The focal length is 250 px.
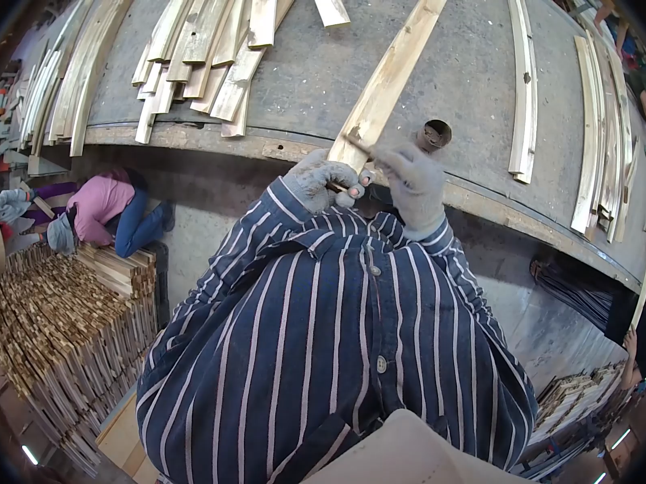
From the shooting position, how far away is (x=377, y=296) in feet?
0.611

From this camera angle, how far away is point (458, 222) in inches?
49.50

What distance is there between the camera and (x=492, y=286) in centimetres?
131.1

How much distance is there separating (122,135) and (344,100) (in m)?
0.580

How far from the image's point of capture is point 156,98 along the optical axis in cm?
38.1

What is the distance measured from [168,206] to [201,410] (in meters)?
1.473

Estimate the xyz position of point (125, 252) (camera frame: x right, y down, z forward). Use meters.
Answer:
(-1.070, 0.056, 1.033)

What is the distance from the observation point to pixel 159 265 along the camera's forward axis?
1348mm

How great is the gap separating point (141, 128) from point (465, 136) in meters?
0.732

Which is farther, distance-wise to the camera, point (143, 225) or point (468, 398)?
point (143, 225)

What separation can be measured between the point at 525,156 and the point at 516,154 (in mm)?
22

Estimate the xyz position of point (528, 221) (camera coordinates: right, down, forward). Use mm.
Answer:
(499, -51, 446)

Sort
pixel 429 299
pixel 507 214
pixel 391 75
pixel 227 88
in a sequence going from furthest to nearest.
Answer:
pixel 507 214
pixel 227 88
pixel 391 75
pixel 429 299

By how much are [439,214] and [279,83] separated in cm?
38.7

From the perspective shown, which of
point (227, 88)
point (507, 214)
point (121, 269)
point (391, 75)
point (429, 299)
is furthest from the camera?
point (121, 269)

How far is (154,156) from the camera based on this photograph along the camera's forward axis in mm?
1237

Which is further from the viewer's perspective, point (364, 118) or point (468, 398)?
point (364, 118)

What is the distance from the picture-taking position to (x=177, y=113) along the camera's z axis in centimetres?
43.4

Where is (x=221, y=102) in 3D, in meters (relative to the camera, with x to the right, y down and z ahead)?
(-0.195, -0.270, 0.396)

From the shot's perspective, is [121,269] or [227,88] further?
[121,269]

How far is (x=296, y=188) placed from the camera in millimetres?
283

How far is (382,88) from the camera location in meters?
0.297

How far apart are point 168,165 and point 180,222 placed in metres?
0.372
